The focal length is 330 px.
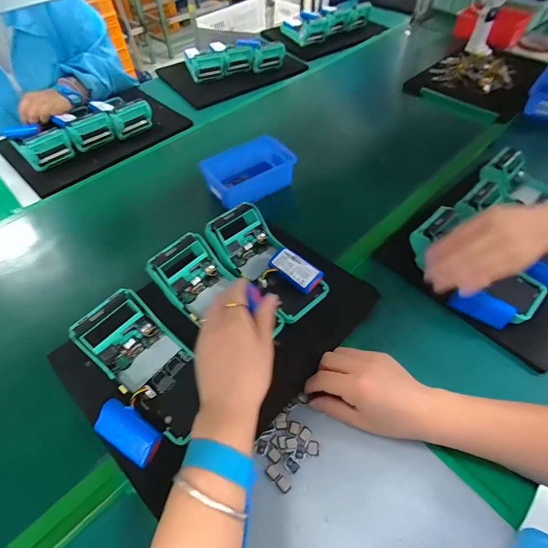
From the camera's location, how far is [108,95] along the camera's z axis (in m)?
0.800

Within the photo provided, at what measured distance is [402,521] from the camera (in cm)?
30.9

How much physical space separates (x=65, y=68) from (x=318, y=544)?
3.157 feet

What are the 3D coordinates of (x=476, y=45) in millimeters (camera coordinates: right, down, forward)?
(548, -617, 890)

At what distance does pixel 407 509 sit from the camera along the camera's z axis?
31.4 cm

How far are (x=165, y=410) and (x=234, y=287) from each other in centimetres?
14.4

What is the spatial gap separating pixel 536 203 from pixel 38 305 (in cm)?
84.3

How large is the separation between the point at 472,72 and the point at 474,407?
0.807m

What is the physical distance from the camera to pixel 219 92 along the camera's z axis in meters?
0.863

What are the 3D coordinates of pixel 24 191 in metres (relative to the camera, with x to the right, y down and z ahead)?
(-0.465, -0.153, 0.612)

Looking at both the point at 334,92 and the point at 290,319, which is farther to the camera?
the point at 334,92

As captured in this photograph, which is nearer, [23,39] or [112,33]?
[23,39]

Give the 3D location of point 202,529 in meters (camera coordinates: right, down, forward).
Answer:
(-0.050, 0.179, 0.230)

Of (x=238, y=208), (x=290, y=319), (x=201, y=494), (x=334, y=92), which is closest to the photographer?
(x=201, y=494)

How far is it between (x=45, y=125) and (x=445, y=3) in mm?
1242

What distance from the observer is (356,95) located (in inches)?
56.79

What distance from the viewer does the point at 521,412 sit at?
31.5cm

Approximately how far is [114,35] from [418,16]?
1.629 m

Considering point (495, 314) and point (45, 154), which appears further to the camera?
point (45, 154)

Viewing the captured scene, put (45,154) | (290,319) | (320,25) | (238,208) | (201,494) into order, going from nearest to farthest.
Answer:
1. (201,494)
2. (290,319)
3. (238,208)
4. (45,154)
5. (320,25)

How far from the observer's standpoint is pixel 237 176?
22.63 inches

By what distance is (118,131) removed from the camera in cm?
67.8

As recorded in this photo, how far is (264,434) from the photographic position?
1.167 ft
